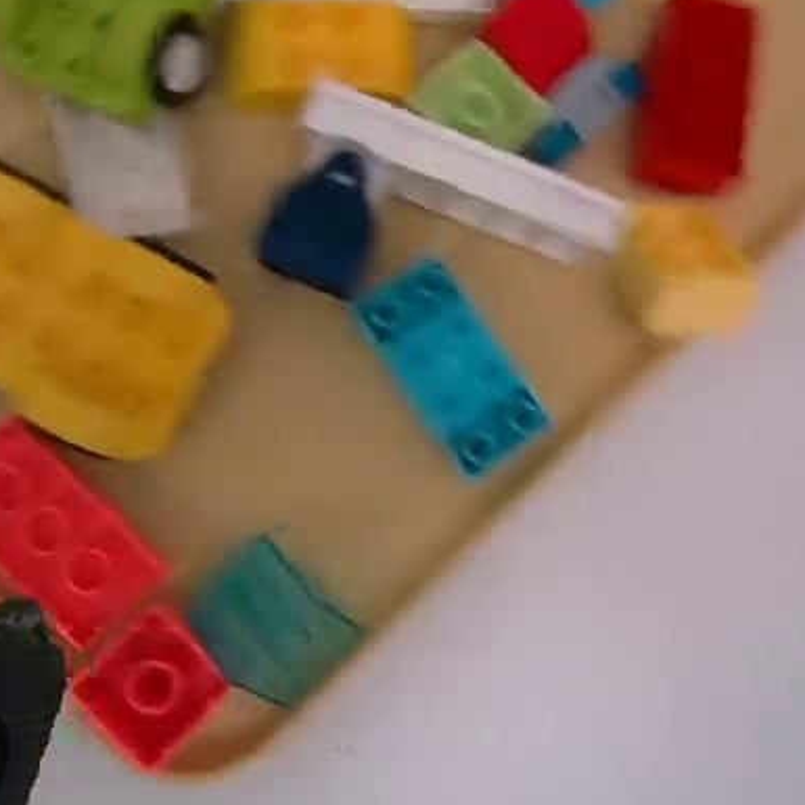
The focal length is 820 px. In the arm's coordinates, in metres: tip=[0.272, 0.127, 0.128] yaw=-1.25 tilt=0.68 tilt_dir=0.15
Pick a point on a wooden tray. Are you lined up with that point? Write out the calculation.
Wooden tray: pixel (362, 492)
Going straight down, the gripper lands at: (370, 572)
Offset right in the image ≈ -0.004 m
Offset up in the image ≈ 0.024 m
Image right, in the arm's axes = (cos(yaw), sin(yaw)) = (cos(-1.25), sin(-1.25)) = (0.315, -0.949)
Image up, in the arm's axes = (-sin(yaw), cos(yaw)) = (0.949, 0.315)
Move = offset right · image right + offset up · image up = -0.004 · (0.315, -0.949) + 0.024 · (0.949, 0.315) = (0.022, 0.011) m
New position = tip + move = (0.272, 0.127) + (0.022, 0.011) = (0.294, 0.138) m
Distance to move = √(0.022² + 0.011²) = 0.025 m
Lined up (within 0.02 m)? 0.025 ≥ 0.02, so no
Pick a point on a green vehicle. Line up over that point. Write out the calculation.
Green vehicle: pixel (134, 1)
Going straight down, the gripper lands at: (370, 572)
Offset right in the image ≈ -0.072 m
Offset up in the image ≈ 0.160 m
Image right, in the arm's axes = (cos(yaw), sin(yaw)) = (cos(-1.25), sin(-1.25)) = (0.315, -0.949)
Image up, in the arm's axes = (-sin(yaw), cos(yaw)) = (0.949, 0.315)
Move = offset right · image right + offset up · image up = -0.072 · (0.315, -0.949) + 0.160 · (0.949, 0.315) = (0.129, 0.119) m
New position = tip + move = (0.272, 0.127) + (0.129, 0.119) = (0.401, 0.246) m
Distance to move = √(0.129² + 0.119²) = 0.176 m
Lined up before moving (within 0.02 m)? 0.176 ≥ 0.02, so no
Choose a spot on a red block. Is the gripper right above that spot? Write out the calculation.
Red block: pixel (47, 532)
Going straight down, the gripper lands at: (370, 572)
Offset right in the image ≈ -0.093 m
Offset up in the image ≈ 0.013 m
Image right, in the arm's axes = (cos(yaw), sin(yaw)) = (cos(-1.25), sin(-1.25)) = (0.315, -0.949)
Image up, in the arm's axes = (-sin(yaw), cos(yaw)) = (0.949, 0.315)
Move = offset right · image right + offset up · image up = -0.093 · (0.315, -0.949) + 0.013 · (0.949, 0.315) = (-0.017, 0.092) m
New position = tip + move = (0.272, 0.127) + (-0.017, 0.092) = (0.255, 0.219) m
Distance to move = √((-0.017)² + 0.092²) = 0.094 m
Lined up (within 0.02 m)? 0.094 ≥ 0.02, so no
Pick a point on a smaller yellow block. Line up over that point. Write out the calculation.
Smaller yellow block: pixel (314, 49)
Going straight down, the gripper lands at: (370, 572)
Offset right in the image ≈ -0.023 m
Offset up in the image ≈ 0.160 m
Image right, in the arm's axes = (cos(yaw), sin(yaw)) = (cos(-1.25), sin(-1.25)) = (0.315, -0.949)
Image up, in the arm's axes = (-sin(yaw), cos(yaw)) = (0.949, 0.315)
Move = offset right · image right + offset up · image up = -0.023 · (0.315, -0.949) + 0.160 · (0.949, 0.315) = (0.145, 0.072) m
New position = tip + move = (0.272, 0.127) + (0.145, 0.072) = (0.417, 0.199) m
Distance to move = √(0.145² + 0.072²) = 0.162 m
Lined up before moving (within 0.02 m)? 0.162 ≥ 0.02, so no
